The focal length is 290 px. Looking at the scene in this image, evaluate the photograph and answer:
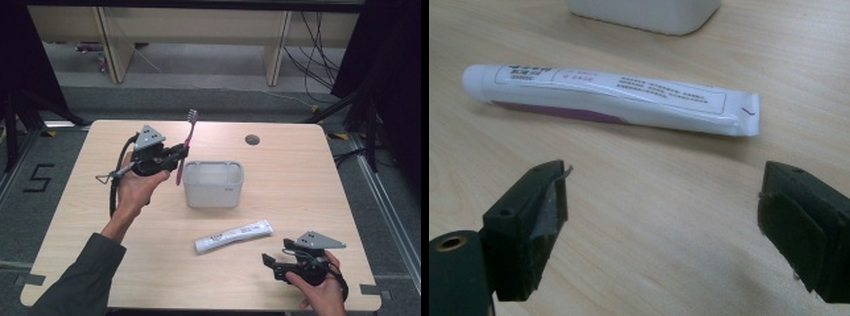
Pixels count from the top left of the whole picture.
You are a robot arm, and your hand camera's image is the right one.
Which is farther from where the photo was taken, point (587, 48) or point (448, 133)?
point (587, 48)

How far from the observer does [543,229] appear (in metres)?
0.077

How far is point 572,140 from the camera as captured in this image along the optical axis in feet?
0.611

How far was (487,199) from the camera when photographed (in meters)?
0.170

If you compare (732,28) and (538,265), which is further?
(732,28)

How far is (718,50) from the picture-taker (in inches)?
8.47

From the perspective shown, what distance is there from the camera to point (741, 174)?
0.153 metres

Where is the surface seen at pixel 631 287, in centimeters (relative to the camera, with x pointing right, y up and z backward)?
(-0.4, -5.9, -12.9)

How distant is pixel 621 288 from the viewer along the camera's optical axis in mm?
129

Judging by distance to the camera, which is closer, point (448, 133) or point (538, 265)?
point (538, 265)

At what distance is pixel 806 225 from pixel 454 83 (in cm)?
27.9

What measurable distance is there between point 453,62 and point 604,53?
15.0 centimetres

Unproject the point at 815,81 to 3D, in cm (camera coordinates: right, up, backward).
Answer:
(11.2, 4.9, -18.3)

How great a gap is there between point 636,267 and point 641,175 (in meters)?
0.050

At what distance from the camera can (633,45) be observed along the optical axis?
0.774 ft

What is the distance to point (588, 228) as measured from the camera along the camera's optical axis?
14.9 centimetres
